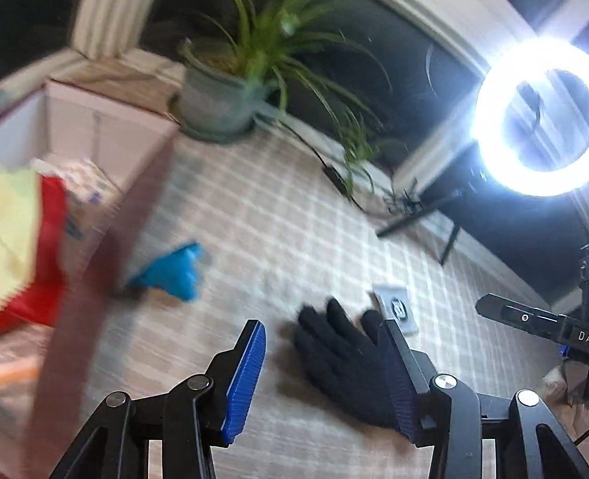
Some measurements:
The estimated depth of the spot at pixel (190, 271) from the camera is 22.4 cm.
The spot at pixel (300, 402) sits 23.6 cm from the camera.
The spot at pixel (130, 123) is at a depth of 23.3 cm.
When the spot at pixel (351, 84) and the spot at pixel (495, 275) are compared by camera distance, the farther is the spot at pixel (495, 275).
